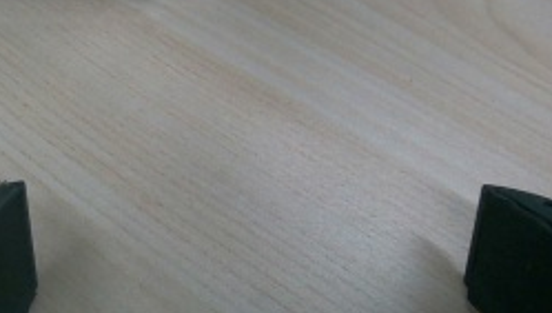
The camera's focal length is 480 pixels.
Nearer to camera: pixel (198, 285), or pixel (377, 69)? Pixel (198, 285)
Tell me the distance between the camera and pixel (220, 243). Approximately 104 mm
Please tell me the depth of pixel (138, 89) as seen from the camera. Approximately 120 mm
Find the distance between pixel (211, 94) and the camera. Approximately 122 mm
From the camera, how far is pixel (355, 274)? Approximately 105 mm
please estimate depth for pixel (111, 243) Approximately 100 mm
